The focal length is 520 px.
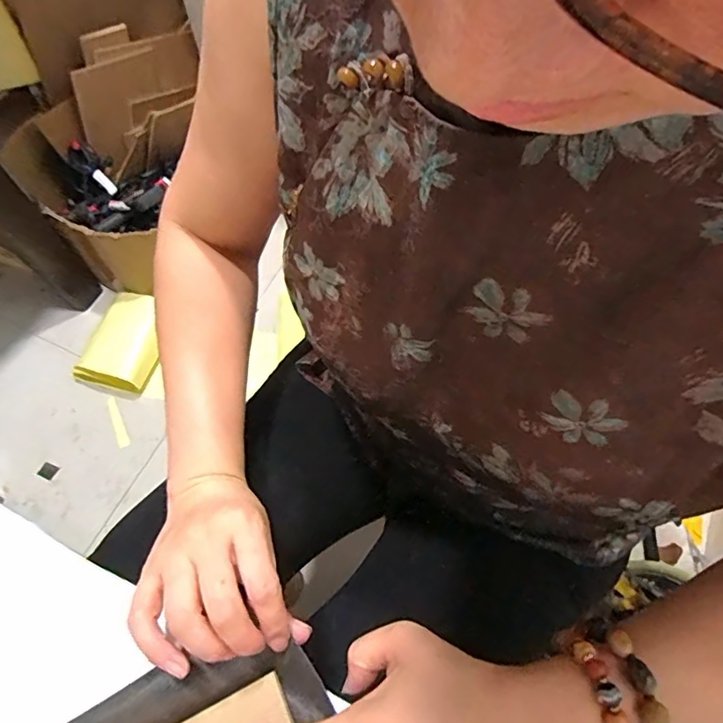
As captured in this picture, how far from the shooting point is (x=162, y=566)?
0.31 metres

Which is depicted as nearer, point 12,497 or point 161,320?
point 161,320

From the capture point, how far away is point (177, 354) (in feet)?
1.30

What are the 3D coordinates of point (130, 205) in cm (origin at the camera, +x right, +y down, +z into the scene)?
(-46.7, -31.8, 107.5)

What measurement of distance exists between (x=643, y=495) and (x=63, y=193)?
1.22 meters

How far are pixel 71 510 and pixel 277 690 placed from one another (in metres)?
0.96

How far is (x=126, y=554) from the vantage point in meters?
0.47

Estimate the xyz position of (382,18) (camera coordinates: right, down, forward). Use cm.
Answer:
(0.9, -13.9, 20.8)

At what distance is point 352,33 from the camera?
0.712 ft

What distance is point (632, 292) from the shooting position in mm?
190

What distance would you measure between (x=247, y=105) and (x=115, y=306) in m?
1.03

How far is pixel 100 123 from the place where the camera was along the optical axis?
107.4cm

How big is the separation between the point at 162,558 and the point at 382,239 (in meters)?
0.23

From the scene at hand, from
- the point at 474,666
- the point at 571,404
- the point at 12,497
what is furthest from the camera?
the point at 12,497

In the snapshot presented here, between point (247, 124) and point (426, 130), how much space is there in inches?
7.32

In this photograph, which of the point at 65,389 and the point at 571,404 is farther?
the point at 65,389

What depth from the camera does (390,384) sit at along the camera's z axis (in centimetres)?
29.5

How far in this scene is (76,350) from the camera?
1.24 metres

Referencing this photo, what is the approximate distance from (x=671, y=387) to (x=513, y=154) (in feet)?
0.38

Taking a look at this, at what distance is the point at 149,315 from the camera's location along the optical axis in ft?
3.96

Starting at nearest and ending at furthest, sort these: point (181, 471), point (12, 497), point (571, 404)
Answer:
point (571, 404)
point (181, 471)
point (12, 497)

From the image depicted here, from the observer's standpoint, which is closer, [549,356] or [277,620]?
[549,356]

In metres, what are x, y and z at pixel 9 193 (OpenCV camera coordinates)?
(-0.765, -0.366, 1.167)
